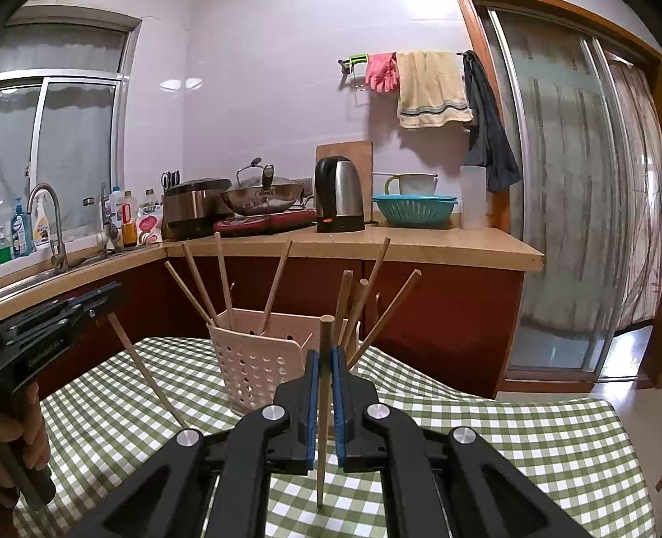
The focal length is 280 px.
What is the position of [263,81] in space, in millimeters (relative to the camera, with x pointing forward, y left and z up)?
(1179, 342, 990)

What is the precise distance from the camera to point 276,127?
1.22 meters

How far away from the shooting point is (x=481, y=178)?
0.75 meters

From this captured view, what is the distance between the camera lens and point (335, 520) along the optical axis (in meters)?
0.18

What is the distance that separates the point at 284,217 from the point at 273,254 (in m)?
0.24

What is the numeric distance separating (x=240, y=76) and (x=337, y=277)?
1.34m

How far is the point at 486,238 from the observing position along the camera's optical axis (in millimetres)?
660

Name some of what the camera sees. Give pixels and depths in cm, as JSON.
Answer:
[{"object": "holder", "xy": [254, 364], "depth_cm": 30.1}]

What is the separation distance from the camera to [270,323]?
1.149 ft

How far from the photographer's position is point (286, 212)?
3.028 ft

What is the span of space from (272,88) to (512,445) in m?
1.56

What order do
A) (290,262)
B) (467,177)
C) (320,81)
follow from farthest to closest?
(320,81) → (467,177) → (290,262)

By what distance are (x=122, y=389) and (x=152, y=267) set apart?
0.57 meters

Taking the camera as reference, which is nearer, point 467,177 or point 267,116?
point 467,177

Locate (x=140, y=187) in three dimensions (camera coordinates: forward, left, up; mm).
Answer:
(1237, 1057, 481)

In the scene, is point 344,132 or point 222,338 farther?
point 344,132

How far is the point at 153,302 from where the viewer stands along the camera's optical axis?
0.84m

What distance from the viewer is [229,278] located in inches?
31.19
